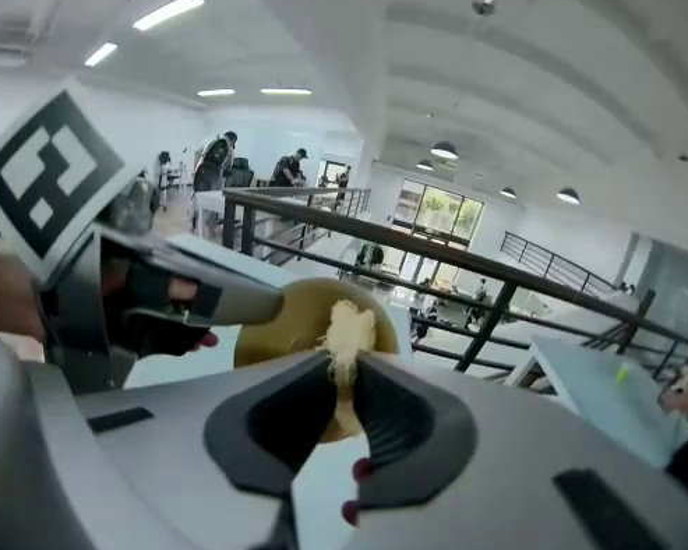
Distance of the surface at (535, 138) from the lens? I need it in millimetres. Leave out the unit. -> 3147
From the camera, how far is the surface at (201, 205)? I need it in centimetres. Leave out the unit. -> 181.0
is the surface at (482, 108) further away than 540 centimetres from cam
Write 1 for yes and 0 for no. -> 0
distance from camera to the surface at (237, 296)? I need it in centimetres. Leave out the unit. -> 12.6
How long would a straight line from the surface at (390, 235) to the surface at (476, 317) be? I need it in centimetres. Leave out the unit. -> 634.0
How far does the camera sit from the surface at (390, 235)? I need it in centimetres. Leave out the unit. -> 90.2
